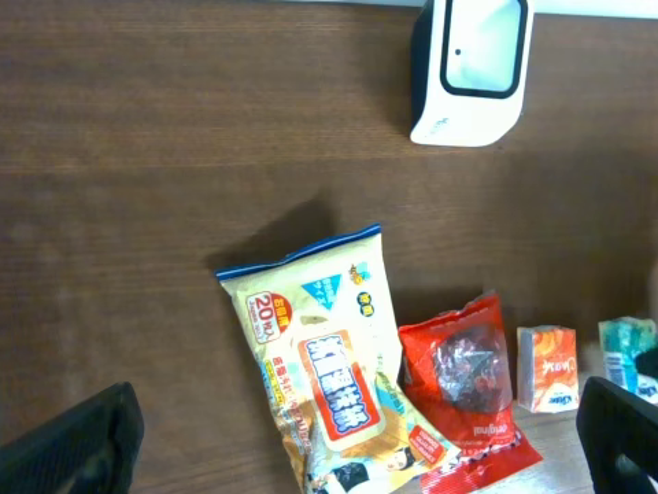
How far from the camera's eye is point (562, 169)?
0.450 meters

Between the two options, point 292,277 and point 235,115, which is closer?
point 292,277

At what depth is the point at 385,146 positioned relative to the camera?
16.48 inches

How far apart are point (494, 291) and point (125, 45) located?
39.2 cm

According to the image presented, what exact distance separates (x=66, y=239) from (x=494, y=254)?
0.376 m

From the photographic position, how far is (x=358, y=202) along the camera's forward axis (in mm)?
410

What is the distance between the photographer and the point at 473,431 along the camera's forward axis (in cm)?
37.2

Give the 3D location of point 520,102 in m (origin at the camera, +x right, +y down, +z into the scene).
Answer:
(0.166, -0.126, 0.374)

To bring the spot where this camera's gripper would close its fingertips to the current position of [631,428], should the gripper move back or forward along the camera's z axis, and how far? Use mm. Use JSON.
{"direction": "back", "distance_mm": 21}

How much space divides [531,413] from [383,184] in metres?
0.266

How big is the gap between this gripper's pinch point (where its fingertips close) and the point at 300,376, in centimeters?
27.0

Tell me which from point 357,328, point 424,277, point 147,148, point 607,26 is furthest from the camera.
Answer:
point 607,26

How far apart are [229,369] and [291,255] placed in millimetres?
108

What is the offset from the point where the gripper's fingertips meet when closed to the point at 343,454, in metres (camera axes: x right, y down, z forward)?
(0.005, 0.123, 0.240)

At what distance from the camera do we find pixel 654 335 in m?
0.400

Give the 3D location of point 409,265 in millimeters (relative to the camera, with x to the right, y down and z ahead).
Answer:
(75, 17, 412)

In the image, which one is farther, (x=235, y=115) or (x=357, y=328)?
(x=235, y=115)

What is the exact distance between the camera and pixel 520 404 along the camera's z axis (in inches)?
16.26

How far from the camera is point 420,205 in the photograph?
0.419 metres

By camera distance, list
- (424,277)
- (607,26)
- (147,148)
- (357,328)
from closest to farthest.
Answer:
(357,328)
(147,148)
(424,277)
(607,26)

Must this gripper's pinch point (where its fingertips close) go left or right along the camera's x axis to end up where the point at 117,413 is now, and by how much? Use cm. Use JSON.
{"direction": "left", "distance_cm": 4.8}

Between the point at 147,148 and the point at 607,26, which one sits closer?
the point at 147,148

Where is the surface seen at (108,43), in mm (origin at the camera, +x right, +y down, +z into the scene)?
(-184, -171, 386)

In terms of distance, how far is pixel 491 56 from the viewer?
0.362 meters

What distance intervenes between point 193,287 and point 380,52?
278 millimetres

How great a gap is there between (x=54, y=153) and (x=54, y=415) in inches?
8.09

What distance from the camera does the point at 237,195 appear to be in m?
0.393
